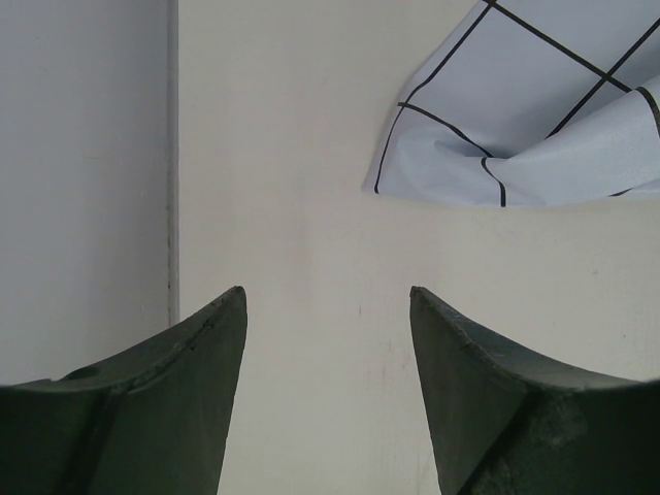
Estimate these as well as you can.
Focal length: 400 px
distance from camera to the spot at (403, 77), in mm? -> The depth of the spot at (403, 77) is 275 mm.
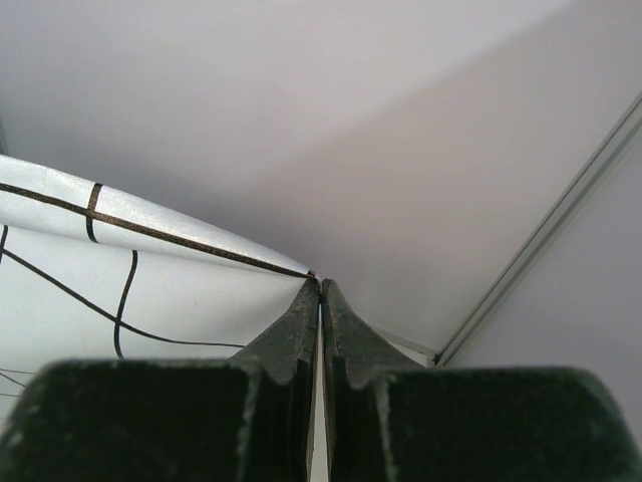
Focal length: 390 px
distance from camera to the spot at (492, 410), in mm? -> The depth of the spot at (492, 410) is 32 mm.
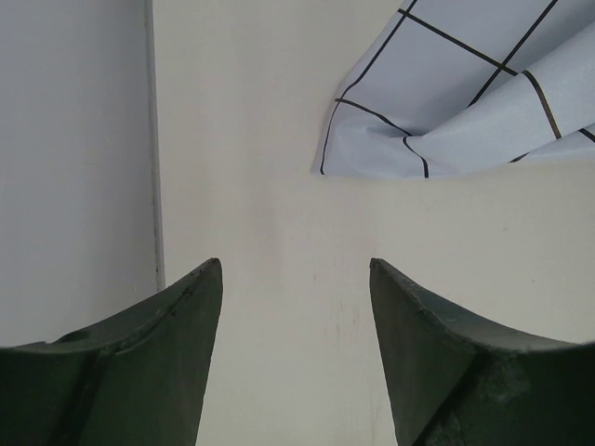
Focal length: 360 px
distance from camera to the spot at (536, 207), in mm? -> The depth of the spot at (536, 207) is 233 mm.
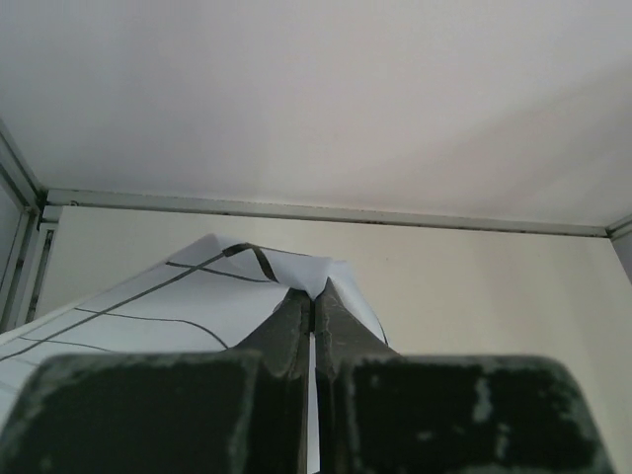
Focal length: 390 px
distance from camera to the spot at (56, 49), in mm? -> The depth of the spot at (56, 49) is 380 mm.
